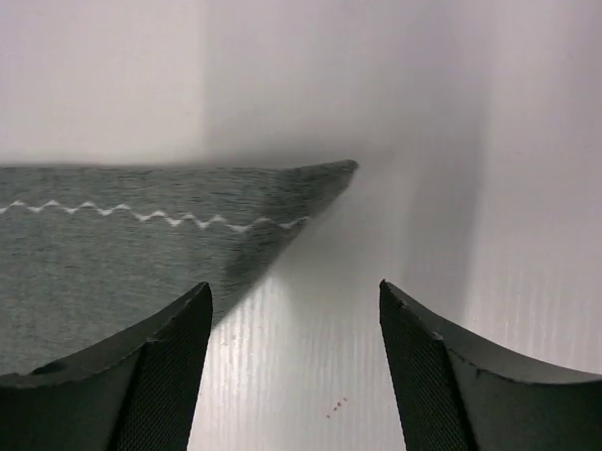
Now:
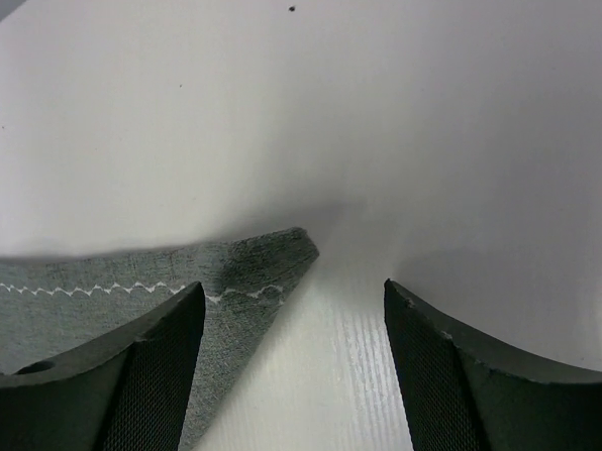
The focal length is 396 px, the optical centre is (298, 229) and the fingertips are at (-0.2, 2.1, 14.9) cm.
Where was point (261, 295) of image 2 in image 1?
[294, 226]
